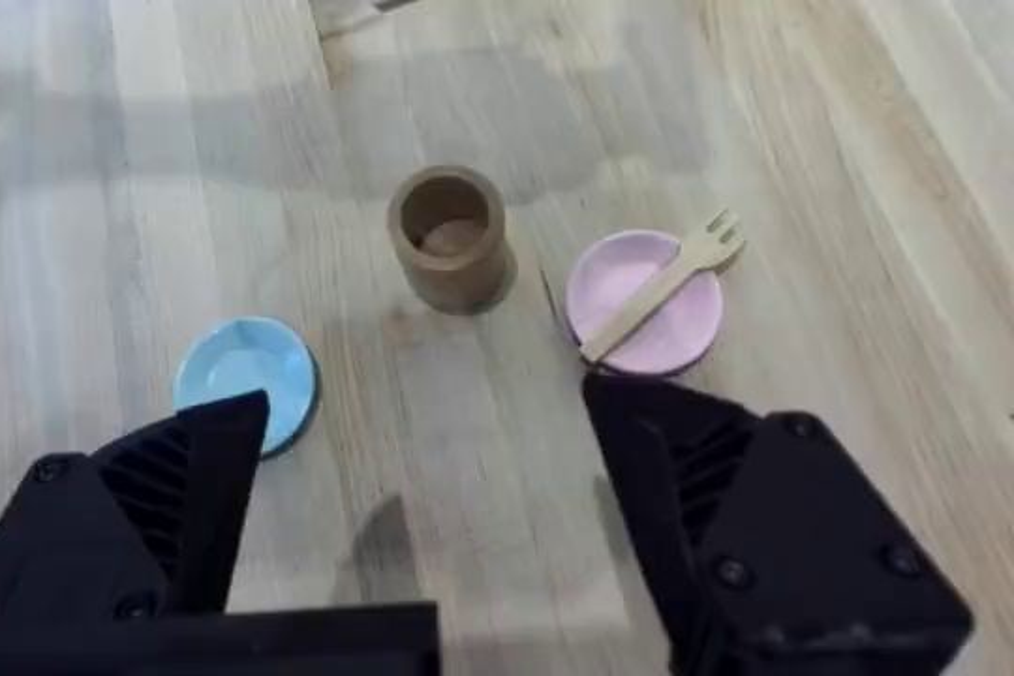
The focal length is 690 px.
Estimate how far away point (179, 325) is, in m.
0.40
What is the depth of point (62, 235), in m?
0.43
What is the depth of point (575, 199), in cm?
39.3
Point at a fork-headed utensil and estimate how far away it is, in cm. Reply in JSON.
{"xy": [667, 282], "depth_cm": 35.5}
